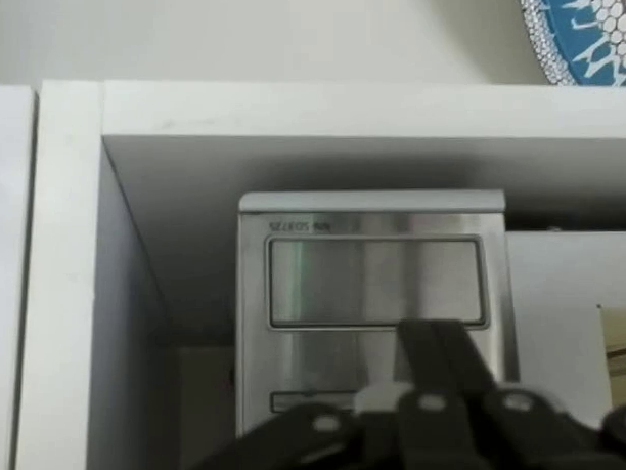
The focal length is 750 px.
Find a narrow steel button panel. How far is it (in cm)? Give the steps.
Location: (370, 283)
Edge pixels: (237, 313), (502, 310)
Span in pixels = √((502 − 237)² + (313 − 310)²) = 265 px
True span ≈ 8.2 cm
Distance = focal length × true span / span in pixels = 750 × 8.2 / 265 = 23.2 cm
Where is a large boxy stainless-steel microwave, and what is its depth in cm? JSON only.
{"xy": [556, 293], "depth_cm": 27.2}
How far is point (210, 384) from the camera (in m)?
0.570
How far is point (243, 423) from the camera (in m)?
0.220
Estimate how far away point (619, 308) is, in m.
0.275
